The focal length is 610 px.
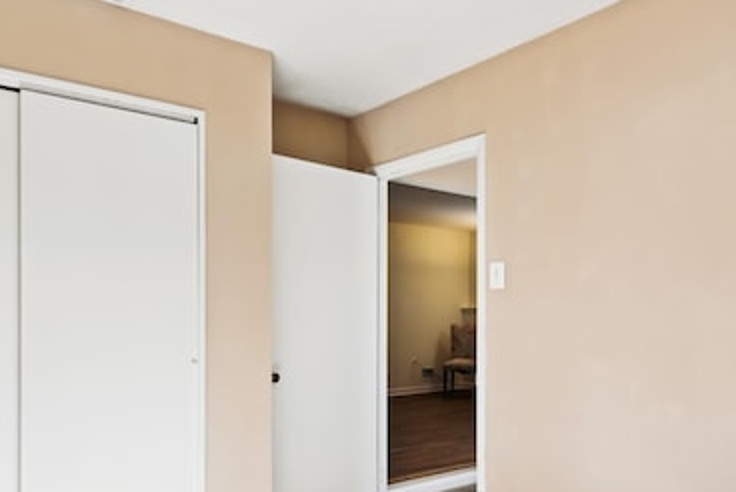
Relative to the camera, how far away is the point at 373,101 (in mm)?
3555

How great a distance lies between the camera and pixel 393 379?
7.84 m

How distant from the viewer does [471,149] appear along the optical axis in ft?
9.98

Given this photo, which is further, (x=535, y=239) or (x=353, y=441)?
(x=353, y=441)

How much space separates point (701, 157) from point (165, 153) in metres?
2.08

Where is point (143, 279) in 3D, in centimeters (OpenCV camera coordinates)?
(-92, 14, 252)

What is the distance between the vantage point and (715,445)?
199 cm

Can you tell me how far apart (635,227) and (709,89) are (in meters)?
0.53

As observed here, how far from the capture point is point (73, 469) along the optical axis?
2299mm

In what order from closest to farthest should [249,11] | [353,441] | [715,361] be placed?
[715,361] → [249,11] → [353,441]

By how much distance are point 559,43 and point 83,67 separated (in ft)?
6.34

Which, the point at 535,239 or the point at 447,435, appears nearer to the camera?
the point at 535,239

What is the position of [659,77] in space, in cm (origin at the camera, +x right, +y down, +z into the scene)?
(108, -62, 227)

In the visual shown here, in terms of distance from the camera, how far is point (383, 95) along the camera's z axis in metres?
3.46

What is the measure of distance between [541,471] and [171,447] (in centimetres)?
159

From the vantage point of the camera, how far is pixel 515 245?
9.05 ft

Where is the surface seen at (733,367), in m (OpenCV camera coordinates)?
(1.23, 0.41, 1.97)

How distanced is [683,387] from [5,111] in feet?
8.67

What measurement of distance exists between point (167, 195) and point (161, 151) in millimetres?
185

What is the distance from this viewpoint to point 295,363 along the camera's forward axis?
317 centimetres

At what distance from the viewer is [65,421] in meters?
2.30

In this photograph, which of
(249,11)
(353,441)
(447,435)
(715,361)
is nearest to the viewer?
(715,361)

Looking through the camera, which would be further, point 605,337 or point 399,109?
point 399,109
